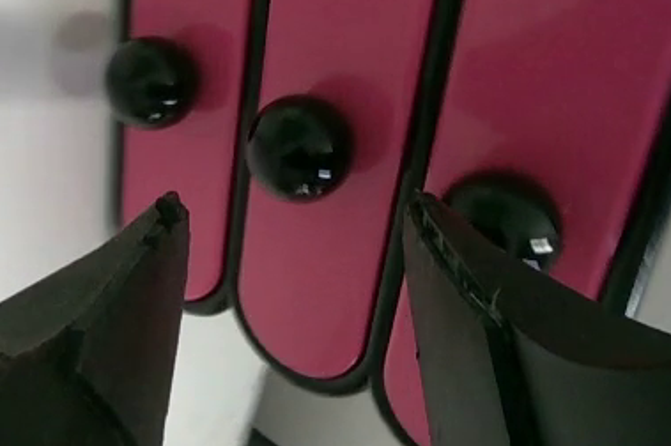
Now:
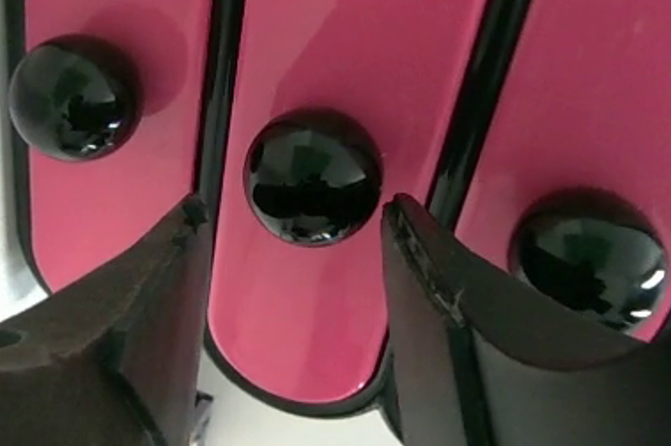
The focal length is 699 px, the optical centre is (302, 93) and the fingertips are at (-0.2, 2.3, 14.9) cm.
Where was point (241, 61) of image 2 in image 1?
[265, 61]
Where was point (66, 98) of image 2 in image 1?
[141, 79]
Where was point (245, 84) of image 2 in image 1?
[267, 80]
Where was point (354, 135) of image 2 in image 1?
[329, 114]
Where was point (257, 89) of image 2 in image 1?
[275, 83]
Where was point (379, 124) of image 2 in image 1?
[357, 113]
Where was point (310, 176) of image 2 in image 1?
[295, 146]
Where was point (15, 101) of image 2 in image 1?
[106, 82]
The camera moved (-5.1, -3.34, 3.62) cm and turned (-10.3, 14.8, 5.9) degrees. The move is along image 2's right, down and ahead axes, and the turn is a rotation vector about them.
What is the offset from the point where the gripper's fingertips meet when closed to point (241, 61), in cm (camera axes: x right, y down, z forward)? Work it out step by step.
Match in image 1: (265, 61)
Lens distortion: small
With the camera's turn undone = (265, 61) rotated by (10.3, -14.8, -5.9) degrees = (63, -59)
Shift in x = 63 − 241 = -178 px
Pixels from centre = 63 − 302 = -239 px
Depth = (focal length × move right − pixels from centre × move ahead) ÷ shift = (699 × (-5.1) − (-239) × 3.62) ÷ (-178) = (-3564.9 − (-865.18)) ÷ (-178) = -2699.72 ÷ (-178) = 15.2 cm
Right of the camera = (x − centre x) × depth ÷ focal length = (241 − 302) × 15.2 ÷ 699 = -1.3 cm
Down from the camera = (y − centre y) × depth ÷ focal length = (61 − 93) × 15.2 ÷ 699 = -0.7 cm
From the fingertips = (right, down, depth) − fingertips = (-1.3, -0.7, 15.2) − (-0.2, 2.3, 14.9) = (-1.1, -3.0, 0.3) cm
Is that point where the fingertips would close? no
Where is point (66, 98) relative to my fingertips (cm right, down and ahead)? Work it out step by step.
Match in image 1: (141, 79)
Lens distortion: small
With the camera's turn undone = (141, 79) rotated by (10.3, -14.8, -5.9) degrees = (-79, -28)
Shift in x = -79 − 66 = -145 px
Pixels from centre = -79 − 302 = -381 px
Depth = (focal length × move right − pixels from centre × move ahead) ÷ shift = (699 × (-5.1) − (-381) × 3.62) ÷ (-145) = (-3564.9 − (-1379.22)) ÷ (-145) = -2185.68 ÷ (-145) = 15.1 cm
Right of the camera = (x − centre x) × depth ÷ focal length = (66 − 302) × 15.1 ÷ 699 = -5.1 cm
Down from the camera = (y − centre y) × depth ÷ focal length = (98 − 93) × 15.1 ÷ 699 = 0.1 cm
From the fingertips = (right, down, depth) − fingertips = (-5.1, 0.1, 15.1) − (-0.2, 2.3, 14.9) = (-4.9, -2.2, 0.2) cm
Is that point where the fingertips would close? no
